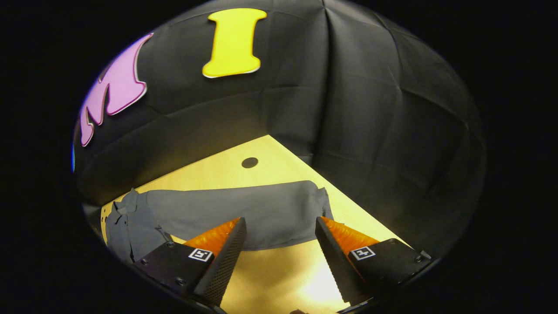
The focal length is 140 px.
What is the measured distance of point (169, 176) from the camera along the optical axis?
14.83 inches

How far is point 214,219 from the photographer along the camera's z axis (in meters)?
0.263

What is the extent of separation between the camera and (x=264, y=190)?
0.326 metres

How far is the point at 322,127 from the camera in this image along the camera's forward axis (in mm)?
594

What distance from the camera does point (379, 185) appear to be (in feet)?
1.630

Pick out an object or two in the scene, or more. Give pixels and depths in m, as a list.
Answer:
- cuff (320,203): 0.281 m

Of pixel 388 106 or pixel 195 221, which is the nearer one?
pixel 195 221

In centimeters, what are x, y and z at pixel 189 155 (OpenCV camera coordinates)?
(-30.0, -1.7, 39.9)

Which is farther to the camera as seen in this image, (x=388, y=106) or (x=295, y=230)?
(x=388, y=106)

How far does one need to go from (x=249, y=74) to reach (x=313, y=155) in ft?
1.657

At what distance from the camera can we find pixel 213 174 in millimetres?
389

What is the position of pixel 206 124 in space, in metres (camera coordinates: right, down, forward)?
(-0.225, -0.128, 0.378)

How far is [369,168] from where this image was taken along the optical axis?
1.668 ft

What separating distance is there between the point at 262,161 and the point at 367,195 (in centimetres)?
51.4

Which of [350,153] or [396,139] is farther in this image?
[350,153]

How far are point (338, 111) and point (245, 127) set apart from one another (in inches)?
14.80

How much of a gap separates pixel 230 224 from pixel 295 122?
53.0 centimetres

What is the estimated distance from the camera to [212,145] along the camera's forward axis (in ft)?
1.421
